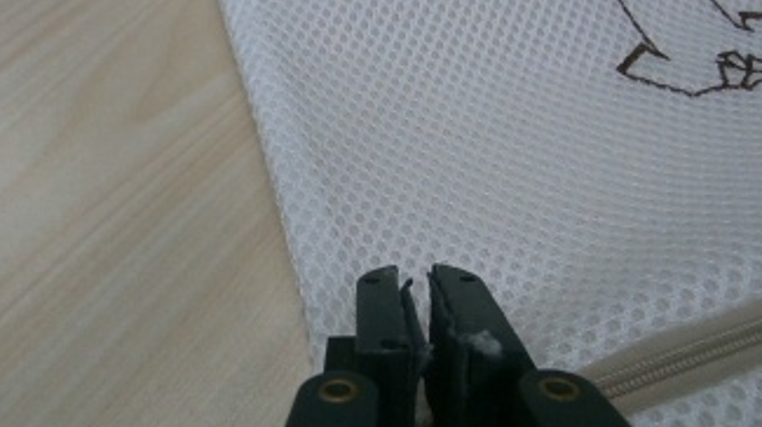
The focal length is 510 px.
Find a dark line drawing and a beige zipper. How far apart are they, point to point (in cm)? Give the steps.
Dark line drawing: at (742, 52), depth ≈ 15.7 cm
Beige zipper: at (690, 357), depth ≈ 9.5 cm
Offset across the image ≈ 10.1 cm
Depth offset = 15.7 − 9.5 = 6.2 cm
Distance = √(offset across the image² + depth offset²) = √(10.1² + 6.2²) = 11.9 cm
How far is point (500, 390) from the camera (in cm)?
7.5
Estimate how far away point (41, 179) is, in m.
0.14
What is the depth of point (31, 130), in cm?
14.4
